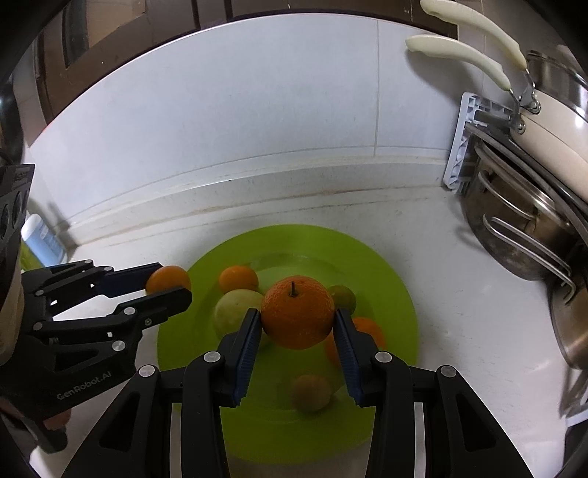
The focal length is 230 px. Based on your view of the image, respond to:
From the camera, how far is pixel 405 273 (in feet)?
0.695

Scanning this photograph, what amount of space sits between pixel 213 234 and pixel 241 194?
2.63 inches

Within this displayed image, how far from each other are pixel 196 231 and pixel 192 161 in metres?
0.096

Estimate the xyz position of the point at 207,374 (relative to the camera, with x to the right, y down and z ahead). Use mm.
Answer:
(-32, 43, 67)

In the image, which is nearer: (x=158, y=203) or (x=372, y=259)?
(x=372, y=259)

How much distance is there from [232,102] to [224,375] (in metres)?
0.266

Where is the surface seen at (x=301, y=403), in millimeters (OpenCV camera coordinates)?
(2, 99, 125)

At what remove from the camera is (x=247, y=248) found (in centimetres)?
22.9

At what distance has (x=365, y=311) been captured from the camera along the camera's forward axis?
0.588 ft

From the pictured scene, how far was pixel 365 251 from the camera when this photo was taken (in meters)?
0.209

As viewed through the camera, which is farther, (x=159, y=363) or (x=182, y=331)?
(x=182, y=331)

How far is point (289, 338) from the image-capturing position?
0.348 feet

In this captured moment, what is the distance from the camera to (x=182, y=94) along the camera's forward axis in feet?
0.631

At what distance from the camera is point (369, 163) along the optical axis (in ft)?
0.916

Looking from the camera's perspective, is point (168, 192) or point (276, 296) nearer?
point (276, 296)

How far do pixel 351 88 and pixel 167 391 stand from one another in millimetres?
310

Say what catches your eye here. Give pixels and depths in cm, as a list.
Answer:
- stemmed orange [297,311]: 10.4 cm
- plate [397,312]: 16.7 cm

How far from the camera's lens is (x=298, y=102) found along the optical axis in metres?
0.224
